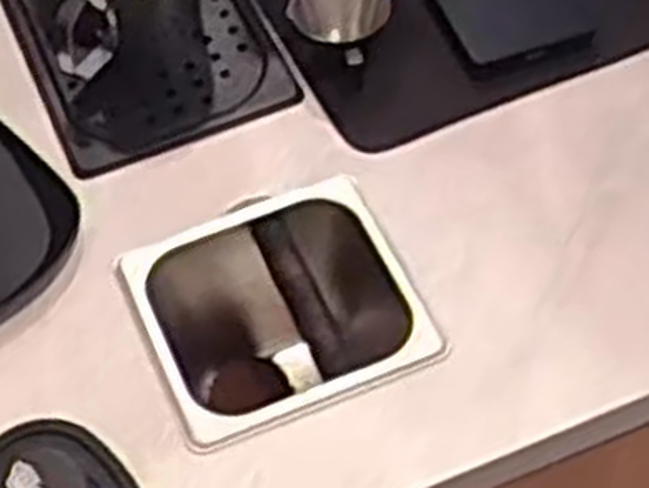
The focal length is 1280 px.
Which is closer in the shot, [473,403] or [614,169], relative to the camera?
[473,403]

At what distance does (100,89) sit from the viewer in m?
0.918

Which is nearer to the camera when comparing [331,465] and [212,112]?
[331,465]

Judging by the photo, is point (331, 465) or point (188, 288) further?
point (188, 288)

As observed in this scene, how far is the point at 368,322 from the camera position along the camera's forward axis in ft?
3.177

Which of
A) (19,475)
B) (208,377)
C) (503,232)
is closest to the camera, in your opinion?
(19,475)

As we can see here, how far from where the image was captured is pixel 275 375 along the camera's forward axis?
941mm

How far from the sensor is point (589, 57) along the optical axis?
3.015 feet

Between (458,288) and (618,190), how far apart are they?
13.7cm

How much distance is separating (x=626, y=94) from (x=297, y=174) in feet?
0.777

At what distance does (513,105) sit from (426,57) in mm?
71

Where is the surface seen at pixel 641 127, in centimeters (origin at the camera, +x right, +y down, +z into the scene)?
(21.6, -7.9, 89.0)

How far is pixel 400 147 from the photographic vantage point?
0.882 meters

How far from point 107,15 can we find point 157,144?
4.27 inches

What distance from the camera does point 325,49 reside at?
2.935 ft

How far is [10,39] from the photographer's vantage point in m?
0.962

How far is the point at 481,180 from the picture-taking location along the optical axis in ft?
2.845

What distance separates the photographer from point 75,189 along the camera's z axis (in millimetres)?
879

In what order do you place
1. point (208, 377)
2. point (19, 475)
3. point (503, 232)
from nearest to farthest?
1. point (19, 475)
2. point (503, 232)
3. point (208, 377)

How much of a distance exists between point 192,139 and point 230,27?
0.332 ft

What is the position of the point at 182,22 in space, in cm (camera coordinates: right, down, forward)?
(-10.5, -16.3, 94.9)

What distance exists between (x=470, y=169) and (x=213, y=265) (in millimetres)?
190

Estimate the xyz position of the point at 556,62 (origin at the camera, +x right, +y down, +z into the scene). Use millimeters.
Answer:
(163, -127, 920)
